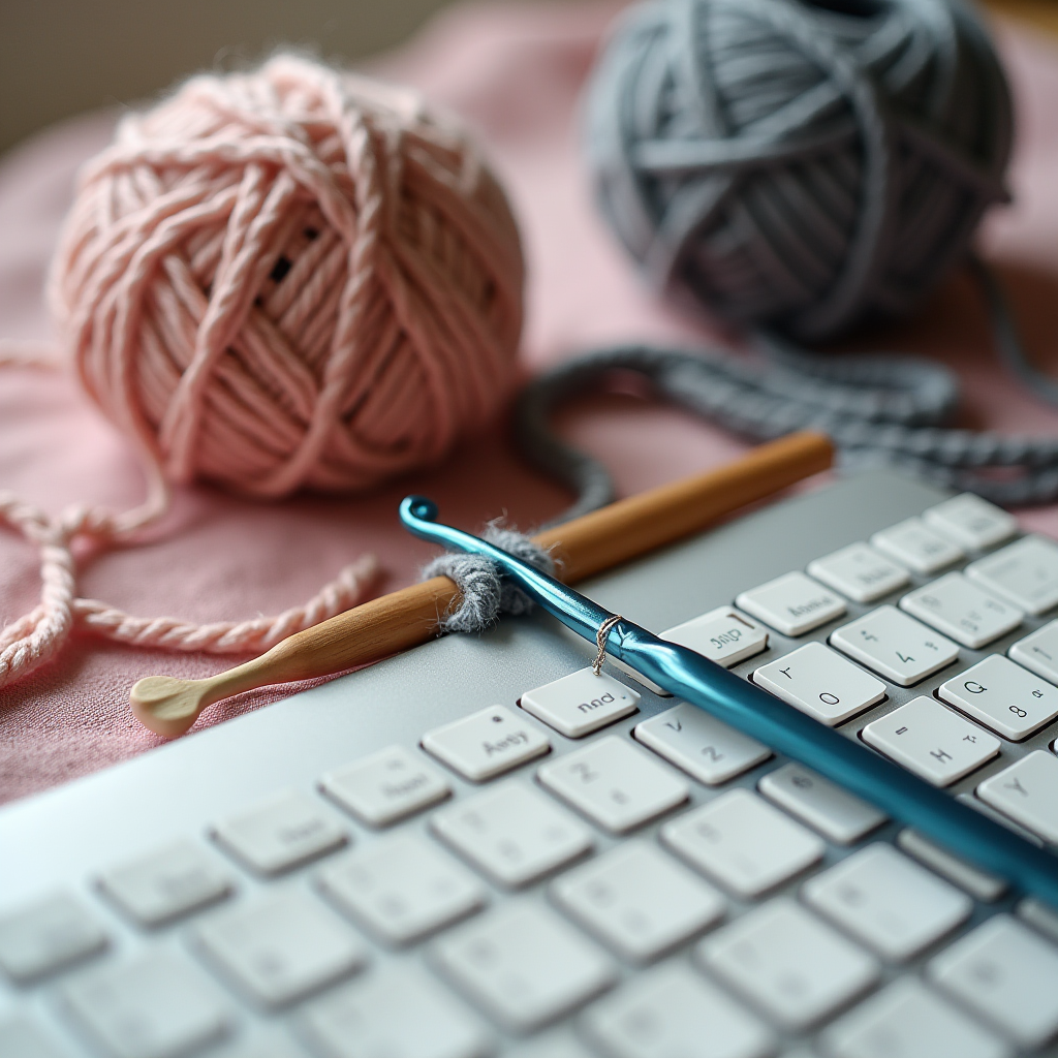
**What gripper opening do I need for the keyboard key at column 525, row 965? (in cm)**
That'd be about 1.4 cm.

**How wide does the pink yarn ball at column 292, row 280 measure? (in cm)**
Maybe 7.2 cm.

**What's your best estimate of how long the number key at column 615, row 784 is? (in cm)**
It measures roughly 1.8 cm.

